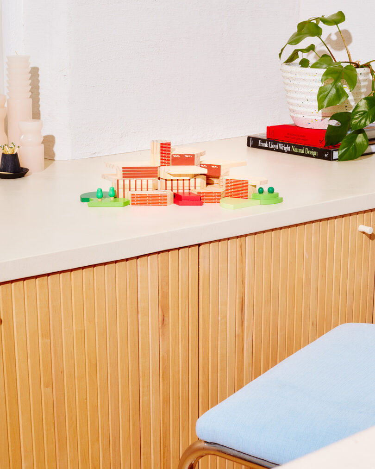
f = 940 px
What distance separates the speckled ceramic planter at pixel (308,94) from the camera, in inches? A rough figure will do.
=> 101 in.
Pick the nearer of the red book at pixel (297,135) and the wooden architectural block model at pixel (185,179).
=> The wooden architectural block model.
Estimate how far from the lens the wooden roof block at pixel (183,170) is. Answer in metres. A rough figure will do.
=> 2.04 m.
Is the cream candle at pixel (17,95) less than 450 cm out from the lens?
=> Yes.
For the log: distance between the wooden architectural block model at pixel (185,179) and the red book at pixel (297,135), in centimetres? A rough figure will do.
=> 61 cm.
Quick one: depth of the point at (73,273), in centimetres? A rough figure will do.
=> 178 cm.
